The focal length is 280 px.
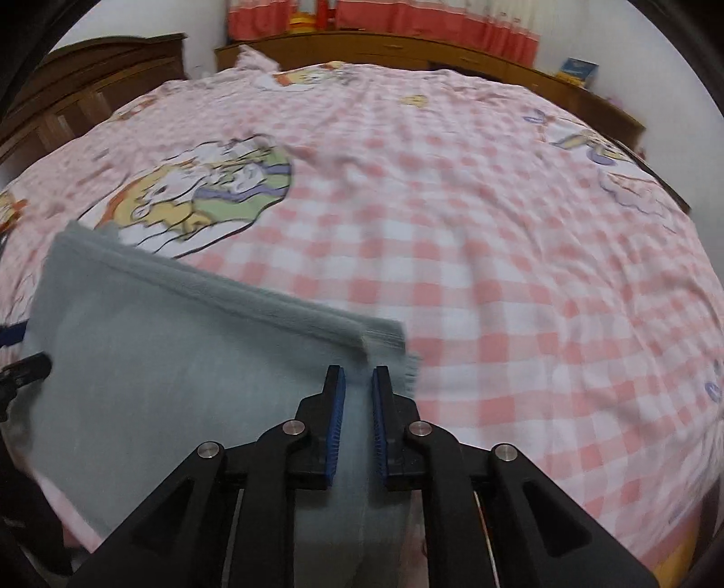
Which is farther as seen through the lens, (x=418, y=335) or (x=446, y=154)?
(x=446, y=154)

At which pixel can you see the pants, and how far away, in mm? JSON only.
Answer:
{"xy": [180, 370], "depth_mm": 108}

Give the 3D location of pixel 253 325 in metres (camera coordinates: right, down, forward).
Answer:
(-0.051, 0.010, 0.122)

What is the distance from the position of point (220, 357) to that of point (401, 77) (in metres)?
0.72

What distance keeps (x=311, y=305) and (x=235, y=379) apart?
1.86 inches

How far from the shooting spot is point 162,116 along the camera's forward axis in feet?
1.53

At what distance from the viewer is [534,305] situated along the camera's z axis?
0.461ft

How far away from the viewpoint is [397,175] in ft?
0.79

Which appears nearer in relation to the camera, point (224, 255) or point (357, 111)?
point (224, 255)

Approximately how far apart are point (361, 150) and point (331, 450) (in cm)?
27.5

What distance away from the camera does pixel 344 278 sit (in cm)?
16.8

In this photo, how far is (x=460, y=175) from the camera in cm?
24.8

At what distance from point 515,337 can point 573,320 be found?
0.07m

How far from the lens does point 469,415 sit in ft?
0.37

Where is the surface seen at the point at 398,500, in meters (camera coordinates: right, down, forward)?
(0.013, 0.071, 0.083)

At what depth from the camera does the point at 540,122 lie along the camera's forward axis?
0.39m

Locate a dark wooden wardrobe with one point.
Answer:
(91, 86)

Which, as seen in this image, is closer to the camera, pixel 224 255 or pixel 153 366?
pixel 153 366

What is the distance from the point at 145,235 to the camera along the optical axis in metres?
0.18
